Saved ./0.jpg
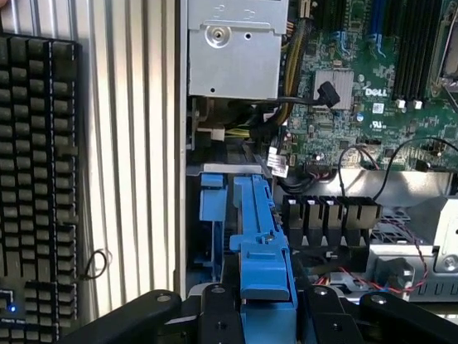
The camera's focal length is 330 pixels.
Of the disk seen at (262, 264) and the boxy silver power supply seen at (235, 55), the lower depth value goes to the disk.
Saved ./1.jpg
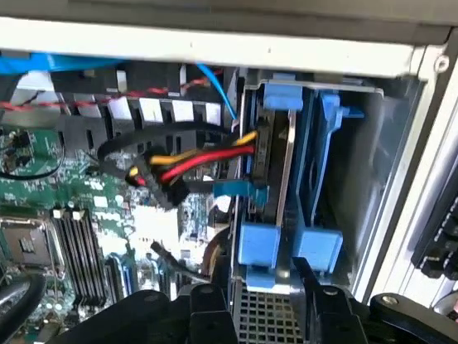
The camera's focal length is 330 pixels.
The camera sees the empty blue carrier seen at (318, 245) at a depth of 17.5 centimetres.
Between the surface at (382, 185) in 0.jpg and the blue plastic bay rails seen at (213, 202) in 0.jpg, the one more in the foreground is the blue plastic bay rails seen at (213, 202) in 0.jpg.
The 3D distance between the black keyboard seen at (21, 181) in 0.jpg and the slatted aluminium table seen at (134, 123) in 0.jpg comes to 14.3 centimetres.
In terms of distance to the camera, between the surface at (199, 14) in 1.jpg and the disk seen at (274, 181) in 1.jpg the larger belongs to the disk seen at (274, 181) in 1.jpg.
